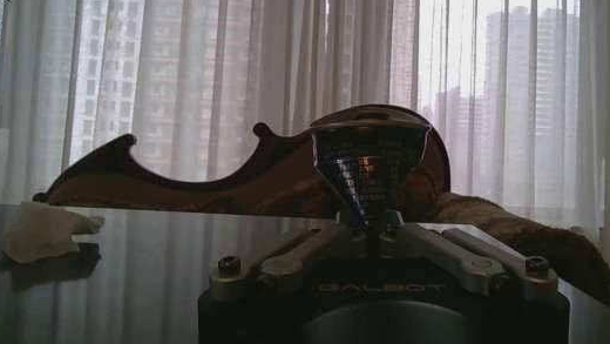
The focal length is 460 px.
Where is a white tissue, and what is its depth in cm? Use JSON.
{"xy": [40, 229], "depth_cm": 44.0}
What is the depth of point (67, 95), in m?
2.414
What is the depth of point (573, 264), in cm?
106.5
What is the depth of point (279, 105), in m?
2.499
